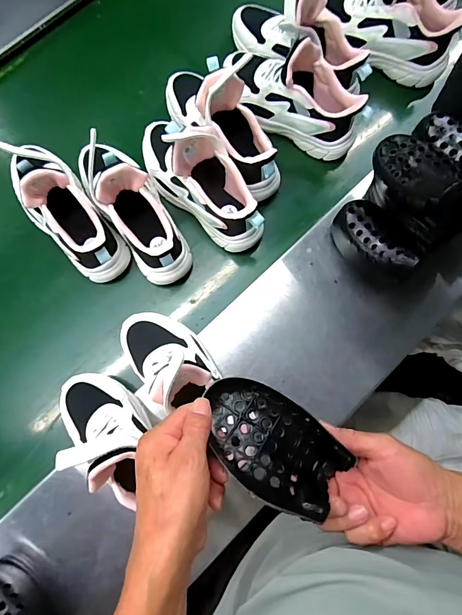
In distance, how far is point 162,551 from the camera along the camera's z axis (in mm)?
272

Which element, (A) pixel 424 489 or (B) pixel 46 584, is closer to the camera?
(A) pixel 424 489

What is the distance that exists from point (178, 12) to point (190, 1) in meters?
0.03

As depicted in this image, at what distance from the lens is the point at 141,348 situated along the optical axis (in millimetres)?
515

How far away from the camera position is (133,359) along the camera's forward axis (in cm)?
50.9

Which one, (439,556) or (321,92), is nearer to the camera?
(439,556)

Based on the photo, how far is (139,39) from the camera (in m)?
0.68

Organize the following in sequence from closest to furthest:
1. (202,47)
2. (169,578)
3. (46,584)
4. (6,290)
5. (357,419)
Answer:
1. (169,578)
2. (46,584)
3. (6,290)
4. (202,47)
5. (357,419)

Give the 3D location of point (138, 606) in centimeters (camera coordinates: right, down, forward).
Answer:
(-6.2, 20.1, 26.0)

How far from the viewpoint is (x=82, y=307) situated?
0.60 m

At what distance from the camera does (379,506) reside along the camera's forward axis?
355 mm

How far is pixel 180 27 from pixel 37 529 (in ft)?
2.67

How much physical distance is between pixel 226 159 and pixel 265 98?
0.489 feet

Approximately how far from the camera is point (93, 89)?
67.6 centimetres

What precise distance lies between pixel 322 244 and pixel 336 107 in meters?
0.21

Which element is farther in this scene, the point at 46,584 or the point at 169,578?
the point at 46,584

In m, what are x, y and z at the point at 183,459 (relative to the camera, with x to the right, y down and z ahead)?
(-0.037, 0.118, 0.301)

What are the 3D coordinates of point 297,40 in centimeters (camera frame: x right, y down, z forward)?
(9.1, -36.3, 52.4)

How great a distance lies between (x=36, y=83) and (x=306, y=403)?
702 millimetres

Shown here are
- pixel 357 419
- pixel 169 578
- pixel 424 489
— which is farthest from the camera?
pixel 357 419

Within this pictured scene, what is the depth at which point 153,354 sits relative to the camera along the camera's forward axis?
0.50m

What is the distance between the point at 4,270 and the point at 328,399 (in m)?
0.54

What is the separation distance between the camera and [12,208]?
0.62 meters
